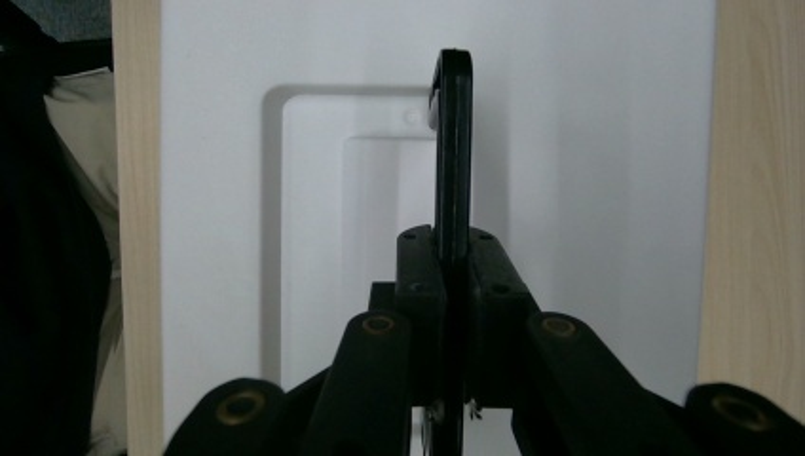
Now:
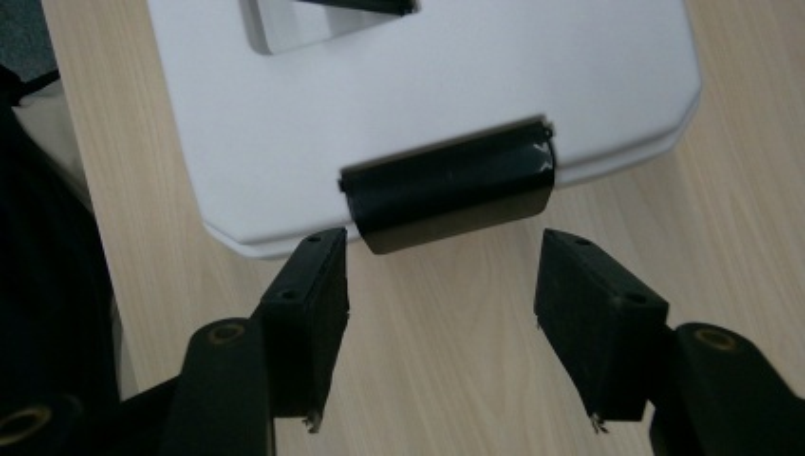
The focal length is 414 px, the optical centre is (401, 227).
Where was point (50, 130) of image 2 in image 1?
[80, 133]
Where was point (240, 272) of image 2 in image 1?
hidden
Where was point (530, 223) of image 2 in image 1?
hidden
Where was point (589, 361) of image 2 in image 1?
on the gripper
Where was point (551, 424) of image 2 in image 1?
out of view
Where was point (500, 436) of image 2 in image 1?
out of view
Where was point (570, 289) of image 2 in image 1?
on the gripper
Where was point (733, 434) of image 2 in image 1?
on the gripper
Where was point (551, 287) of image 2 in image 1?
on the gripper
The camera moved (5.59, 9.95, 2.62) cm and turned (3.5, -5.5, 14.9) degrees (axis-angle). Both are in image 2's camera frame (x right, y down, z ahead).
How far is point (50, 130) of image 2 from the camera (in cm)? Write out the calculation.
Match in image 1: (80, 133)
Lens distortion: small
Corrected for the turn = (80, 133) rotated by (-3.5, 5.5, -14.9) degrees = (132, 239)
Disparity in y = 239 − 130 = 109 px
Pixels from centre = 239 − 227 = 12 px
Depth = (focal length × move down − pixels from centre × move ahead) / disparity = (414 × 9.95 − 12 × 2.62) / 109 = (4119.3 − 31.44) / 109 = 4087.86 / 109 = 37.5 cm
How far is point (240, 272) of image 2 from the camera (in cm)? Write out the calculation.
Match in image 1: hidden, so can't triangulate
Depth by eye ≈ 28.7 cm
